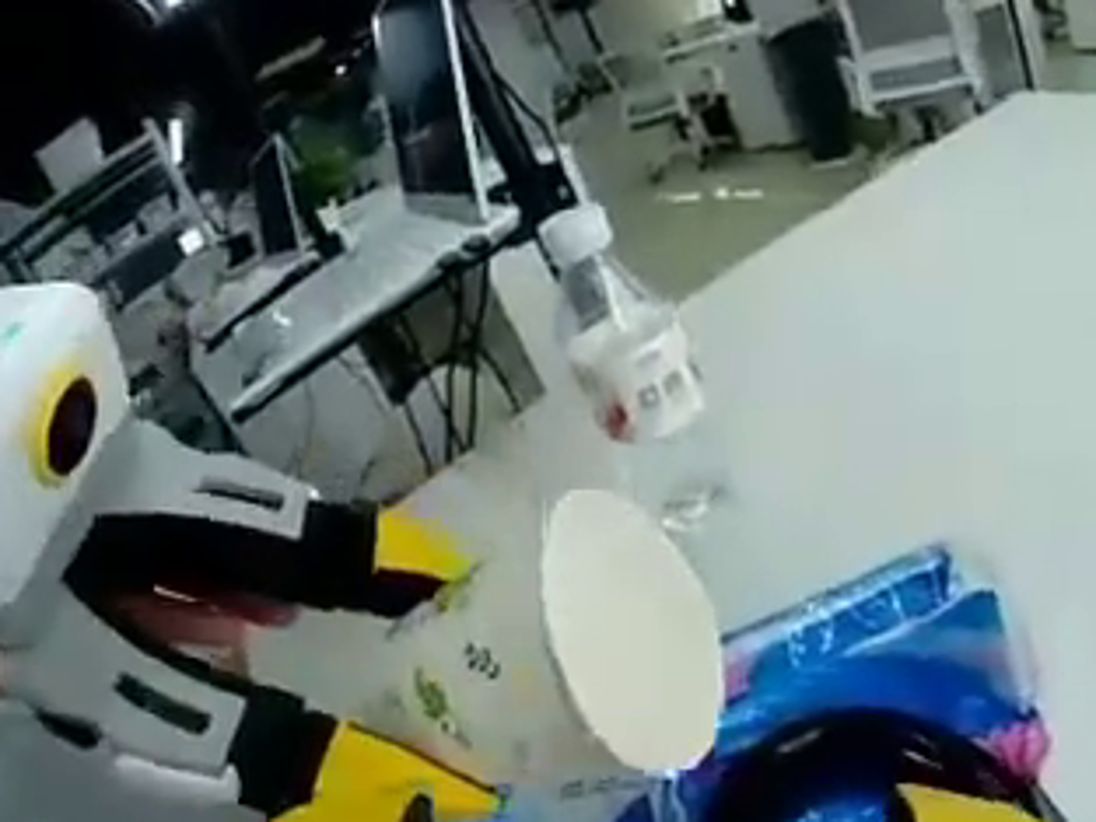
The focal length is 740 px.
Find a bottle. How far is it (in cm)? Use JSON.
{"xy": [625, 351], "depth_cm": 34.0}
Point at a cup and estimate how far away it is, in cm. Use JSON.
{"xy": [551, 648], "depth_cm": 14.4}
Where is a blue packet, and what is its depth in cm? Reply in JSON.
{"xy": [845, 690], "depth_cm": 23.8}
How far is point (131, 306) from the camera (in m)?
3.746
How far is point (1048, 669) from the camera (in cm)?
24.7
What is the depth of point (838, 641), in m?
0.255
